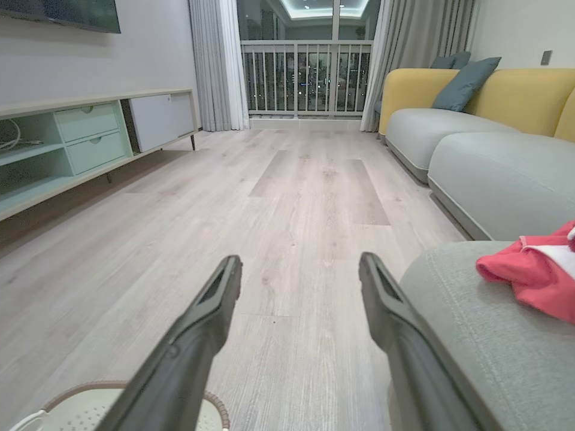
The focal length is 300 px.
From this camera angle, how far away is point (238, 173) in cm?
220.8

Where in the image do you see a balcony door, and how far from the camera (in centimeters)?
[303,72], 412.1 centimeters

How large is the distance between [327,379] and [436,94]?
289.6 cm

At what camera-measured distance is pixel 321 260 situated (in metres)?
1.118

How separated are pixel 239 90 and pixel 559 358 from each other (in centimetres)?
410.7

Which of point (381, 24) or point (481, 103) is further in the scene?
point (381, 24)

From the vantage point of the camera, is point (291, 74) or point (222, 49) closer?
point (222, 49)

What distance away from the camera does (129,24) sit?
94.82 inches

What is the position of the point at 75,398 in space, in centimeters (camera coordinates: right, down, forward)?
(-34.3, 29.7, 48.3)

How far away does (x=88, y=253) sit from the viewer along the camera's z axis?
1.203 meters

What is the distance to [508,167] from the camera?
98.0cm

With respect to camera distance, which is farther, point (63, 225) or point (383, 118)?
point (383, 118)

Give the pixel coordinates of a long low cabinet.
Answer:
(34,155)

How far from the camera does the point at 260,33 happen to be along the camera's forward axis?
4079 mm

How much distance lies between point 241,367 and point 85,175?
1.334 meters

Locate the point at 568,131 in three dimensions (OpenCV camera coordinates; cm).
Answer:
(143.5, -42.8, 144.5)

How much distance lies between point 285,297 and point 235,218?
25.87 inches

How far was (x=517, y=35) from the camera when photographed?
2.506 metres

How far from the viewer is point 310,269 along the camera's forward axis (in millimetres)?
1067
